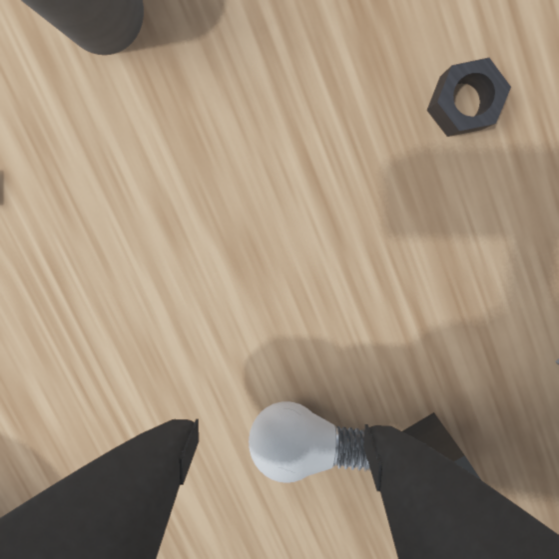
The range from the camera to point [151, 83] is 13.3 cm.
Along the camera's viewing axis, the nut at pixel [485, 89] is 12.5 cm out.
The estimated depth of point [381, 321] from the camera is 14.4 cm.
Relative to the camera, the bulb at pixel [302, 443] sits at a depth of 12.7 cm.
